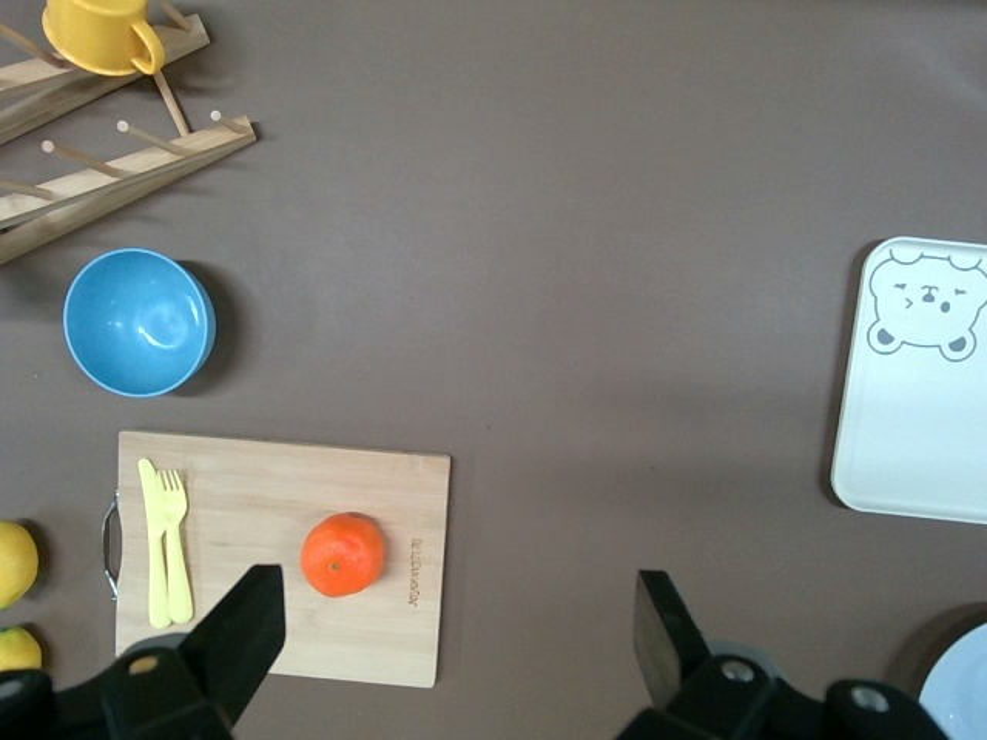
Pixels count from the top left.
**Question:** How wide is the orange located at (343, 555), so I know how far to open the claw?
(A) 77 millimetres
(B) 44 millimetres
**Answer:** (A) 77 millimetres

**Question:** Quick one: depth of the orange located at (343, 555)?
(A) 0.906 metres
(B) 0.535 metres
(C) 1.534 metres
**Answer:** (B) 0.535 metres

